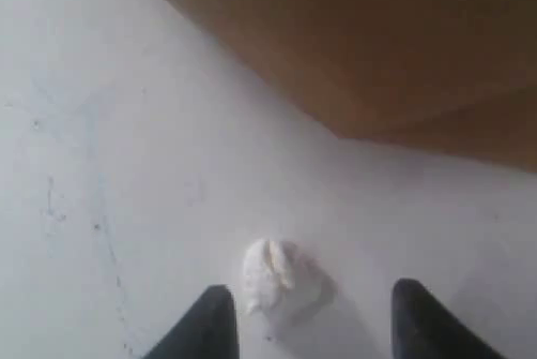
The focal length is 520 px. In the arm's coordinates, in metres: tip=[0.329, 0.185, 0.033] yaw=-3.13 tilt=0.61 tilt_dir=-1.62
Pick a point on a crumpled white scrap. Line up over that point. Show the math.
Crumpled white scrap: pixel (271, 272)
Going straight down, the gripper lands at: (324, 333)
Gap right in the image ≈ -0.016 m
Gap up in the image ≈ 0.016 m
Image right, in the arm's axes = (cos(yaw), sin(yaw)) = (cos(-3.13), sin(-3.13)) = (-1.000, -0.012)
Image up, in the arm's axes = (-sin(yaw), cos(yaw)) = (0.012, -1.000)
Move = gap right × image right + gap up × image up = -0.016 × (-1.000, -0.012) + 0.016 × (0.012, -1.000) = (0.016, -0.016) m
Goal = tip + move = (0.329, 0.185) + (0.016, -0.016) = (0.345, 0.169) m
Distance to move = √(0.016² + (-0.016)²) = 0.023 m
Lined up before moving (within 0.02 m)? 0.023 ≥ 0.02, so no
